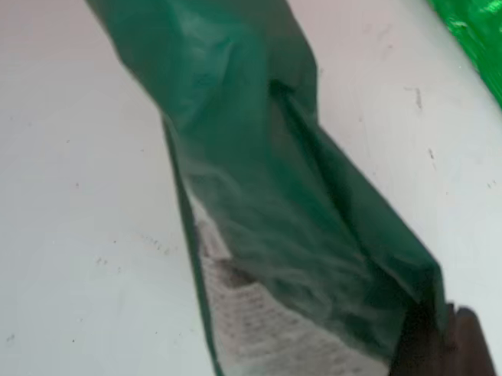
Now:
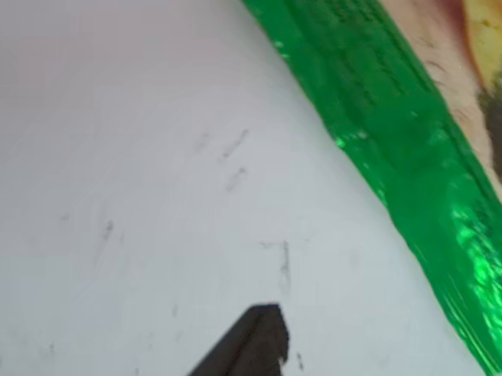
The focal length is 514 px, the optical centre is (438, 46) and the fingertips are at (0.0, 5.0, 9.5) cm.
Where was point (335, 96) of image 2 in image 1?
[447, 0]
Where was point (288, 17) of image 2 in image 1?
out of view
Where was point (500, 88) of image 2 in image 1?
out of view
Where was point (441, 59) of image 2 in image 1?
out of view
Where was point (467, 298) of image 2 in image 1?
out of view
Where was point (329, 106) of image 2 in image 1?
[443, 6]
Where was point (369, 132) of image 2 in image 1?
[467, 21]
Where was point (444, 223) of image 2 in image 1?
out of view
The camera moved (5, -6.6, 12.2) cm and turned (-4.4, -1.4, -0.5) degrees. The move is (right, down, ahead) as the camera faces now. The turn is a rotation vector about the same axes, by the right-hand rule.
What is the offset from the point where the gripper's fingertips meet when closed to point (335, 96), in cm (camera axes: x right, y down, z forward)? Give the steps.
Same point in image 1: (447, 0)
Lens distortion: small
Without the rotation = (447, 0) rotated by (4.4, 1.4, 0.5) degrees = (460, -40)
Parallax in y = -40 − 96 = -136 px
Pixels from centre = -40 − 46 = -86 px
Depth = (focal length × move down − pixels from centre × move ahead) / parallax = (514 × (-6.6) − (-86) × 12.2) / (-136) = (-3392.4 − (-1049.2)) / (-136) = -2343.2 / (-136) = 17.2 cm
Right of the camera = (x − centre x) × depth / focal length = (335 − 438) × 17.2 / 514 = -3.4 cm
Down from the camera = (y − centre y) × depth / focal length = (96 − 46) × 17.2 / 514 = 1.7 cm
Offset = (right, down, depth) − fingertips = (-3.4, 1.7, 17.2) − (0.0, 5.0, 9.5) = (-3.4, -3.3, 7.7) cm
If I closed now, would that point be between the fingertips? no
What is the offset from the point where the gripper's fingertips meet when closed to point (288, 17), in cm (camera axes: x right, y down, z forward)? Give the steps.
Same point in image 1: out of view, so can't triangulate
Estimated depth ≈ 18.0 cm
Right of the camera = (x − centre x) × depth / focal length = (288 − 438) × 18.0 / 514 = -5.3 cm
Down from the camera = (y − centre y) × depth / focal length = (17 − 46) × 18.0 / 514 = -1.0 cm
Offset = (right, down, depth) − fingertips = (-5.3, -1.0, 18.0) − (0.0, 5.0, 9.5) = (-5.3, -6.0, 8.5) cm
If I closed now, would that point be between the fingertips? no
